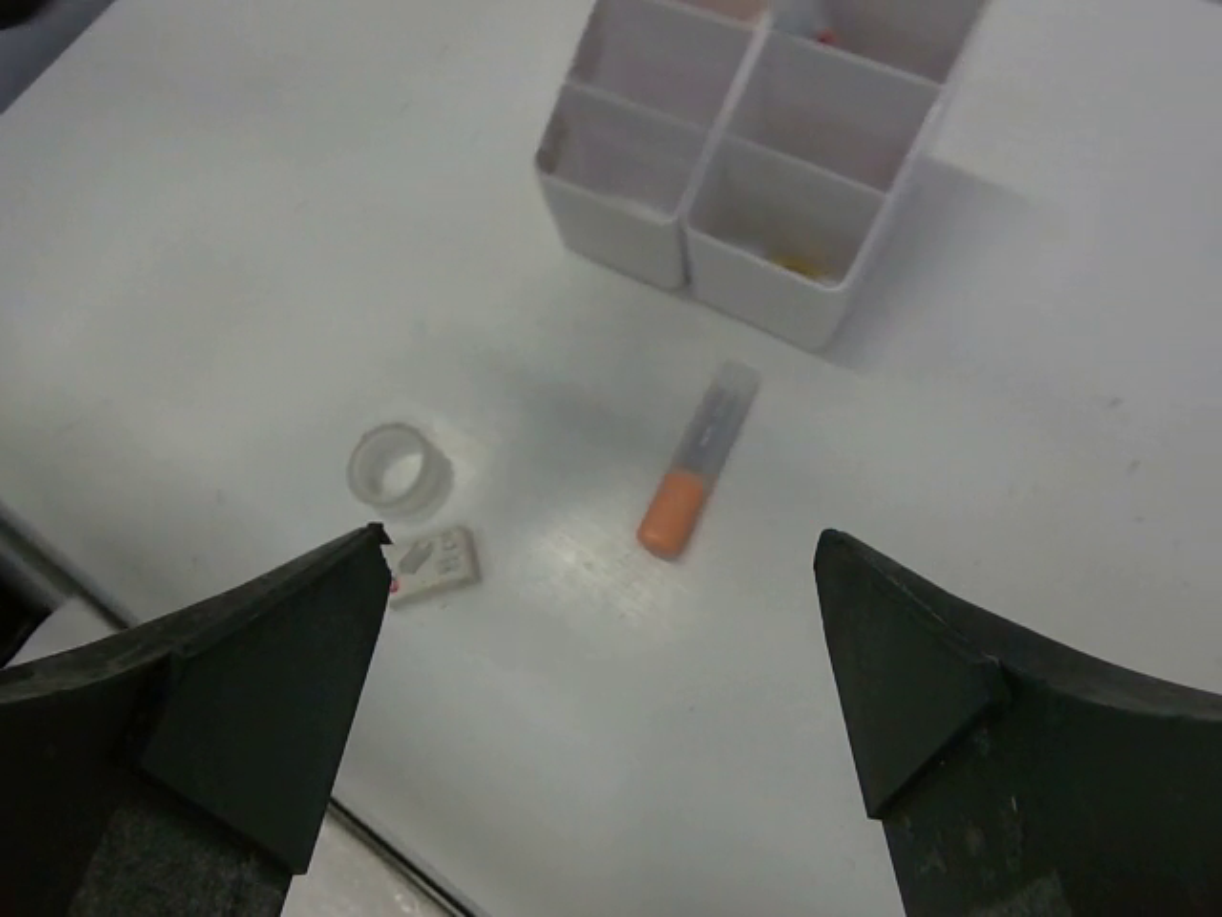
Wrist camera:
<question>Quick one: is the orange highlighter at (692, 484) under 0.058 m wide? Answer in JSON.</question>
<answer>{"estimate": true}</answer>
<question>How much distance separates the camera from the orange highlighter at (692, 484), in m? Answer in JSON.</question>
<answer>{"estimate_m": 0.408}</answer>
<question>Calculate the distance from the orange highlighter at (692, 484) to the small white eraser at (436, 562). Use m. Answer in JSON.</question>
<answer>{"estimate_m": 0.146}</answer>
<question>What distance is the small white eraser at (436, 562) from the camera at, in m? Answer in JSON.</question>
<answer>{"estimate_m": 0.409}</answer>
